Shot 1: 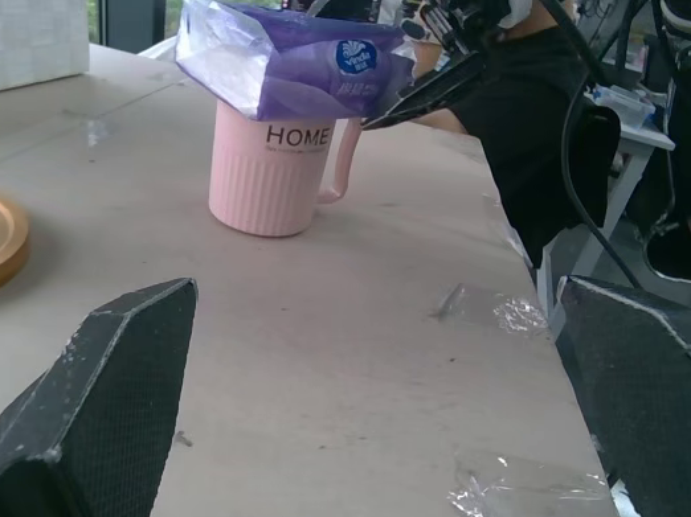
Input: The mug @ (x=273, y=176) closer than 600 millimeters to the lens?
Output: Yes
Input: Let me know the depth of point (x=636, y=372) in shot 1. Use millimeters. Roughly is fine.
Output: 78
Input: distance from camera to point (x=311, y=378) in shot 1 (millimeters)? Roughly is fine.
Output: 239
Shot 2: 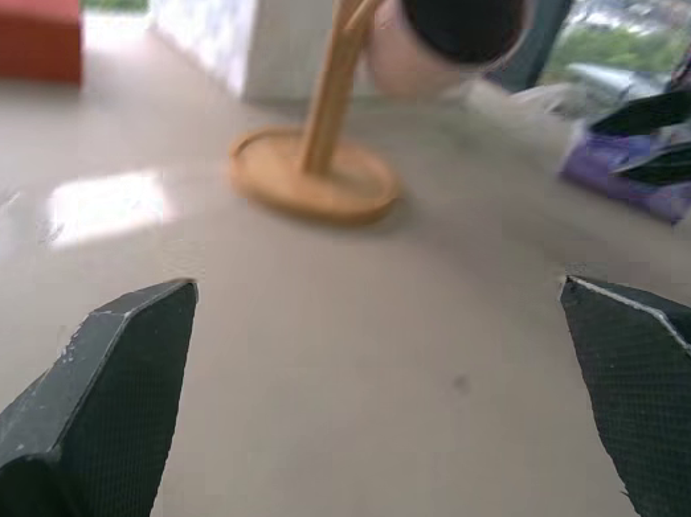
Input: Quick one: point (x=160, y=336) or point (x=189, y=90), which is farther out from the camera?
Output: point (x=189, y=90)
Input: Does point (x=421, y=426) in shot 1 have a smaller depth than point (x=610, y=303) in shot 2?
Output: No
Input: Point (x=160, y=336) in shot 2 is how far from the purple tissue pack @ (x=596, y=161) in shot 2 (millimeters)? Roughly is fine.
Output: 509
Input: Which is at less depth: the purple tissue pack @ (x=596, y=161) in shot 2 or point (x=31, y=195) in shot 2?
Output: point (x=31, y=195) in shot 2
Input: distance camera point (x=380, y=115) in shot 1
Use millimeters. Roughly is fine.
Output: 317
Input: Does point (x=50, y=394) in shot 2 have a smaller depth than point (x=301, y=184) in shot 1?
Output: Yes
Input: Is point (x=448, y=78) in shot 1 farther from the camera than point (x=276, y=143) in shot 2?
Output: No
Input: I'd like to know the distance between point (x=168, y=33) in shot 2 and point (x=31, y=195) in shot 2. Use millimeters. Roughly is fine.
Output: 359
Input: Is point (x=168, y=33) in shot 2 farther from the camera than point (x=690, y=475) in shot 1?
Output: Yes
